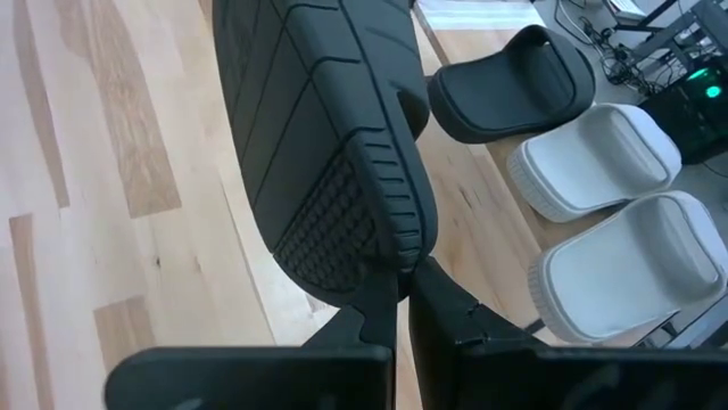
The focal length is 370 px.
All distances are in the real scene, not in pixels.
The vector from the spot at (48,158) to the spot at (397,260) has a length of 40.1 centimeters.
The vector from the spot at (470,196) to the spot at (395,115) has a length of 43.2 centimeters.
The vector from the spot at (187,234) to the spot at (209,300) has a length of 7.0 centimeters.
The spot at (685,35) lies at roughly 242.1 centimeters from the camera.
